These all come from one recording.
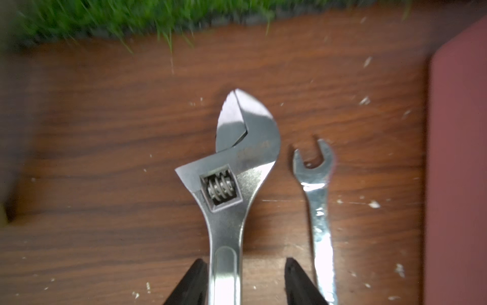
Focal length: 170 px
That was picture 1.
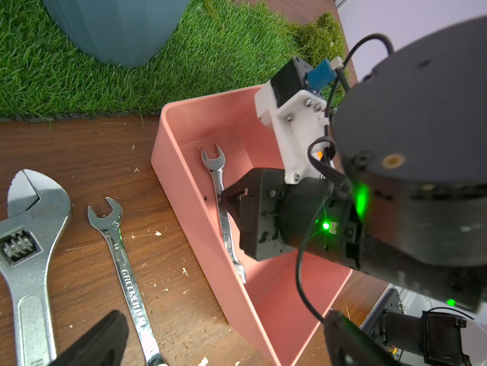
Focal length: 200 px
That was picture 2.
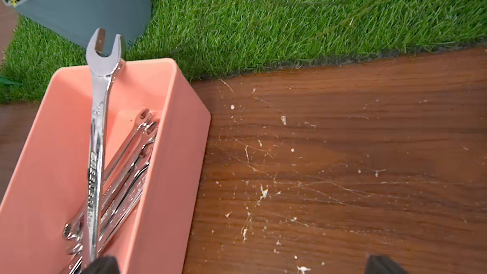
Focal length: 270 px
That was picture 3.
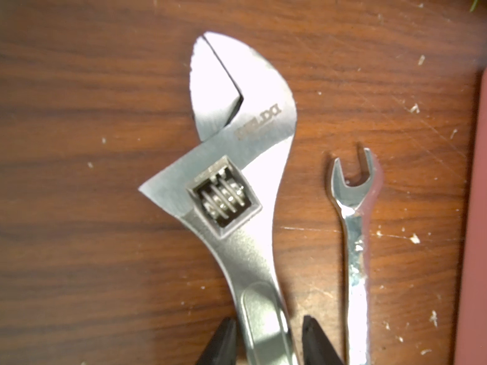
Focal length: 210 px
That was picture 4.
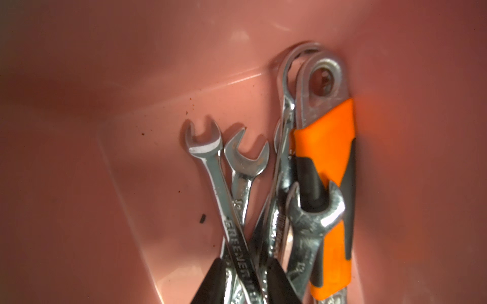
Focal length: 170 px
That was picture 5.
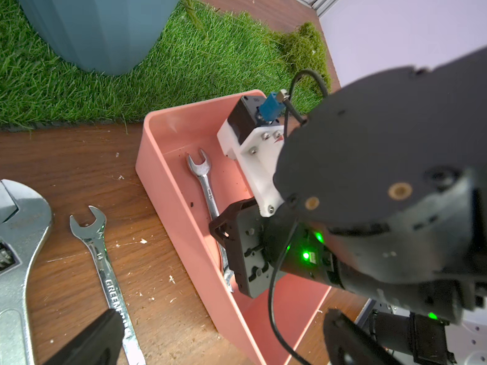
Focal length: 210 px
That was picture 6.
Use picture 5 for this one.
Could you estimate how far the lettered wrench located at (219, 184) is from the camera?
About 9.7 centimeters.

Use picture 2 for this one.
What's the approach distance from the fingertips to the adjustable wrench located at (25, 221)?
Approximately 7.1 centimeters.

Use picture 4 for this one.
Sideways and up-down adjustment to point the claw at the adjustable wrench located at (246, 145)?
Roughly 0.8 centimeters left and 6.7 centimeters up.

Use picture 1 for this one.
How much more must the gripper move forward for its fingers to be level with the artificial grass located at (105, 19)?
6.8 centimeters in the pointing direction.

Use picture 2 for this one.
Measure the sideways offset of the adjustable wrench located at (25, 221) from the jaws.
Roughly 15.5 centimeters left for the adjustable wrench located at (25, 221).

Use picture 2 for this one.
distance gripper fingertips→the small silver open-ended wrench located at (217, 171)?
About 18.9 centimeters straight-line.

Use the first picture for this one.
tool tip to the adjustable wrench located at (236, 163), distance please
approx 5.0 centimeters

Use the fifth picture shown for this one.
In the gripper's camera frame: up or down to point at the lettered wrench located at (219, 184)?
Up in the wrist-cam view.

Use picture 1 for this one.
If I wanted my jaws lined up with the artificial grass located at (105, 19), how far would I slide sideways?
Around 8.5 centimeters left.

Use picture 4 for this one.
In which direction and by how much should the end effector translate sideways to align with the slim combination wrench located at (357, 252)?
4.6 centimeters right.

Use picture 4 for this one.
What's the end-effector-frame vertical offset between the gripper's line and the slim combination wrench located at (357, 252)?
The slim combination wrench located at (357, 252) is 1.7 centimeters up.

